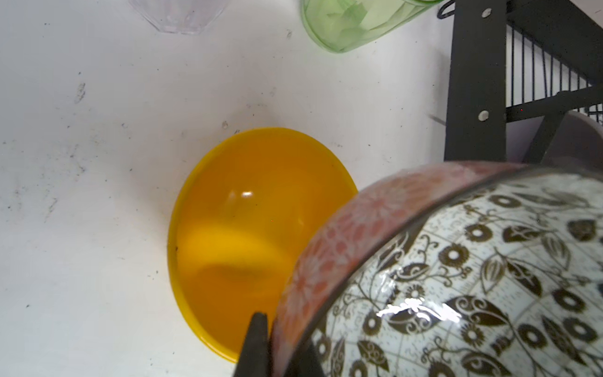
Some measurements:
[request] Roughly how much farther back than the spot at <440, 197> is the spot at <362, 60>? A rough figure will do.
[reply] roughly 0.21 meters
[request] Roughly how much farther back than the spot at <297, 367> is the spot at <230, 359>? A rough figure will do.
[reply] roughly 0.07 meters
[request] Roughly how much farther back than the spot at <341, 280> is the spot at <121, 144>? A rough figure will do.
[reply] roughly 0.12 meters
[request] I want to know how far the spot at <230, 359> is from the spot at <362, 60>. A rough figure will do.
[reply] roughly 0.24 meters
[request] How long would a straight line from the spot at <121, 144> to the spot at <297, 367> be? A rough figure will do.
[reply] roughly 0.17 meters
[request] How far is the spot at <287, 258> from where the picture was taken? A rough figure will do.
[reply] roughly 0.22 meters
